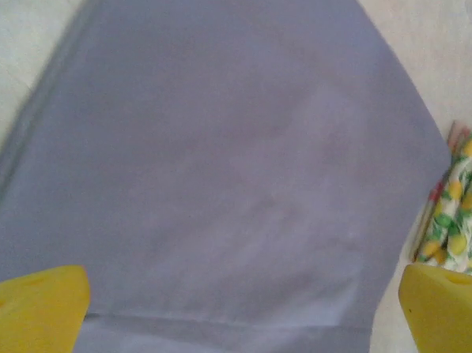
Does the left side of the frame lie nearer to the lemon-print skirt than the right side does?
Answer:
No
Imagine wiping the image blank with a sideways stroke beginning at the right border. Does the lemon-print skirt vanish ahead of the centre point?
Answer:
Yes
